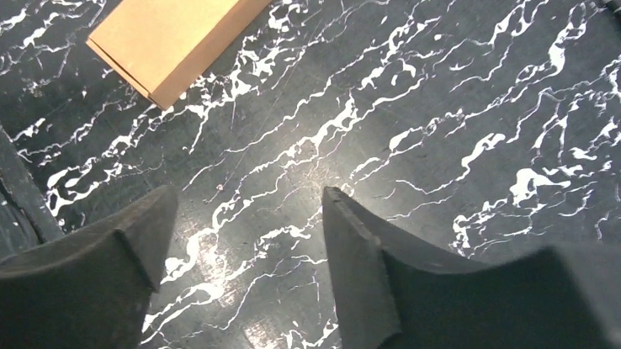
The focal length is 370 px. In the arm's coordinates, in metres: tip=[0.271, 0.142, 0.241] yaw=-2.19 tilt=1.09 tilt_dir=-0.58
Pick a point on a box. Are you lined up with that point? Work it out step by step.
Box: pixel (194, 3)
Going straight down, the gripper lands at: (271, 216)
Gap right in the picture ≈ -0.070 m
Gap up in the picture ≈ 0.205 m
Picture right, in the arm's axes = (cos(yaw), sin(yaw)) = (cos(-2.19), sin(-2.19)) = (-0.580, -0.814)
Picture up, in the arm's axes = (-sin(yaw), cos(yaw)) = (0.814, -0.580)
Move = gap right × picture right + gap up × picture up = -0.070 × (-0.580, -0.814) + 0.205 × (0.814, -0.580) = (0.207, -0.062) m
Goal = tip + move = (0.271, 0.142) + (0.207, -0.062) = (0.478, 0.080) m
Distance to move = √(0.207² + (-0.062)²) = 0.216 m
Lined up (within 0.02 m)? 0.216 ≥ 0.02, so no
